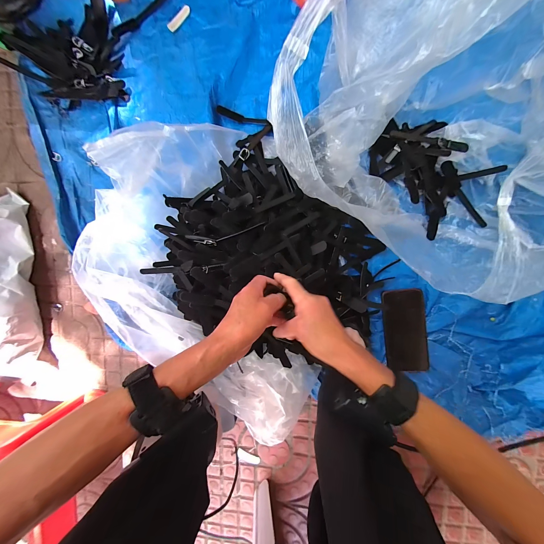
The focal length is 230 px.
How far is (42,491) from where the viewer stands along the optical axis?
15.2 centimetres

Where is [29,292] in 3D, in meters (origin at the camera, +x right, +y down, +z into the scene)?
(-0.556, 0.047, 0.532)

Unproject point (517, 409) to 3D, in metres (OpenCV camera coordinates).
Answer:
(0.459, 0.256, 0.435)

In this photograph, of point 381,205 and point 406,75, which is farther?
point 381,205

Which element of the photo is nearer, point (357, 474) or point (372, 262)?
point (357, 474)

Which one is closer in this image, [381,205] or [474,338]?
[381,205]

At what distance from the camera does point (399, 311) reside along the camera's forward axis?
464 mm

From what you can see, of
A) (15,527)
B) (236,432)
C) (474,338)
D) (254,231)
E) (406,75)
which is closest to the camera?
(15,527)

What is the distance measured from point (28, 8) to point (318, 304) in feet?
2.873

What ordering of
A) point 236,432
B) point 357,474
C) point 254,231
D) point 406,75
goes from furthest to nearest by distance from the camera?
point 236,432 > point 254,231 > point 406,75 > point 357,474

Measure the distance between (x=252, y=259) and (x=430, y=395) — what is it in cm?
45.5

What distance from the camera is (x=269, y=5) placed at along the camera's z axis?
42.9 centimetres

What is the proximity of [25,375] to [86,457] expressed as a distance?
60.4cm

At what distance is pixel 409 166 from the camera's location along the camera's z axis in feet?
1.347

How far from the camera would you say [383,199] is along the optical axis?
15.80 inches

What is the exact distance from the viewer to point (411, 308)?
0.458 m

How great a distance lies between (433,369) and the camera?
47.2cm

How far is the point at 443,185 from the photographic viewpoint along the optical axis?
0.428 metres

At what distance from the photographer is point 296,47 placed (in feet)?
0.910

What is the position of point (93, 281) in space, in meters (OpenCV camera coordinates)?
(-0.285, 0.016, 0.372)

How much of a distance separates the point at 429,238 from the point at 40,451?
555mm

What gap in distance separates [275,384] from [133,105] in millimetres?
644

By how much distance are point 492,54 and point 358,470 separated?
0.502 m
